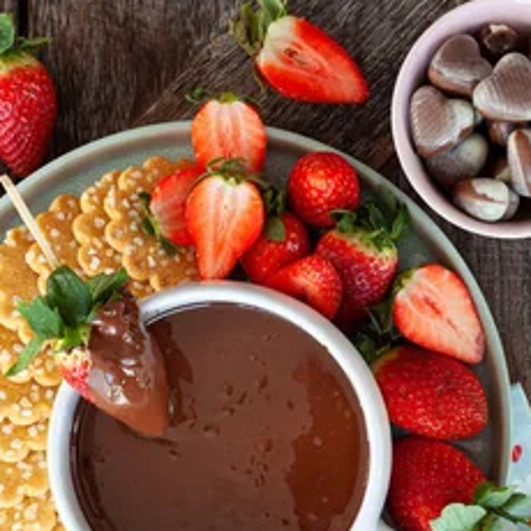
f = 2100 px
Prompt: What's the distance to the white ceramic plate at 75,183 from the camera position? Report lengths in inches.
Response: The distance from the camera to the white ceramic plate at 75,183 is 30.5 inches.

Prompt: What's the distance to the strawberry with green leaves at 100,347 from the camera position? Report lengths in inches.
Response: The distance from the camera to the strawberry with green leaves at 100,347 is 27.2 inches.

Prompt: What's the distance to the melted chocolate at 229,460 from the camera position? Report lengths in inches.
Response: The distance from the camera to the melted chocolate at 229,460 is 28.1 inches.

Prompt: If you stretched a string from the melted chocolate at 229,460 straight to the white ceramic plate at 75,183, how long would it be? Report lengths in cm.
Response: The melted chocolate at 229,460 and the white ceramic plate at 75,183 are 13.2 centimetres apart.

